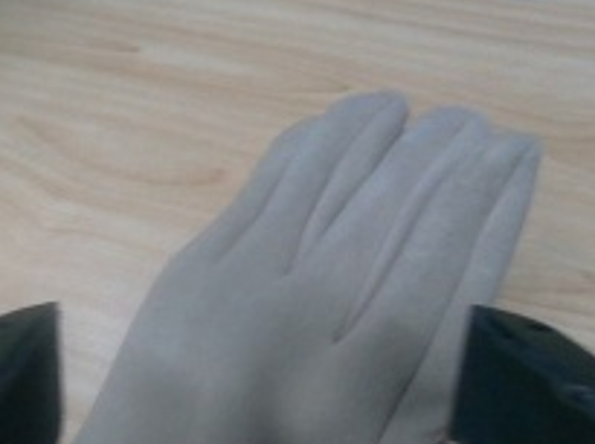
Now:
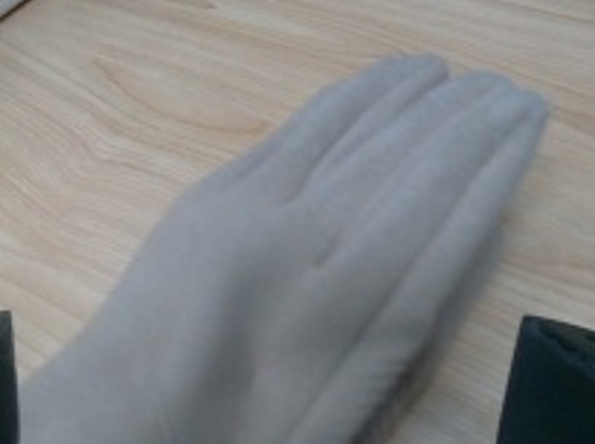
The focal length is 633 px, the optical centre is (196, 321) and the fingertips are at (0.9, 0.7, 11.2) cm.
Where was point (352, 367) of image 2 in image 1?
out of view
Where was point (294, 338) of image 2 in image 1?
[327, 425]
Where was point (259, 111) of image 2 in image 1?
[211, 159]
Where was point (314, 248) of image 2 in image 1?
[329, 322]
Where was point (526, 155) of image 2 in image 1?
[527, 198]
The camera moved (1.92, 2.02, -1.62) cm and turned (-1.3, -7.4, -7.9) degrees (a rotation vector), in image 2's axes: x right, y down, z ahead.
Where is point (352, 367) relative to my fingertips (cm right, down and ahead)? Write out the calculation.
Same point in image 1: out of view, so can't triangulate
Depth by eye ≈ 15.9 cm
Right of the camera = (x − centre x) × depth / focal length = (352 − 196) × 15.9 / 633 = 3.9 cm
Down from the camera = (y − centre y) × depth / focal length = (367 − 321) × 15.9 / 633 = 1.2 cm
From the fingertips = (right, down, depth) − fingertips = (3.9, 1.2, 15.9) − (0.9, 0.7, 11.2) = (3.0, 0.5, 4.7) cm
Is that point where the fingertips would close? no
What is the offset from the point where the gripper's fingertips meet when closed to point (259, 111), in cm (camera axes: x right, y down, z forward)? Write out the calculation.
Same point in image 1: (211, 159)
Lens distortion: small
With the camera's turn undone = (211, 159) rotated by (1.3, 7.4, 7.9) degrees = (317, 151)
Shift in x = 317 − 259 = 58 px
Pixels from centre = 317 − 196 = 121 px
Depth = (focal length × move right − pixels from centre × move ahead) / shift = (633 × 1.92 − 121 × (-1.62)) / 58 = (1215.36 − (-196.02)) / 58 = 1411.38 / 58 = 24.3 cm
Right of the camera = (x − centre x) × depth / focal length = (259 − 196) × 24.3 / 633 = 2.4 cm
Down from the camera = (y − centre y) × depth / focal length = (111 − 321) × 24.3 / 633 = -8.1 cm
From the fingertips = (right, down, depth) − fingertips = (2.4, -8.1, 24.3) − (0.9, 0.7, 11.2) = (1.5, -8.8, 13.1) cm
Is that point where the fingertips would close? no
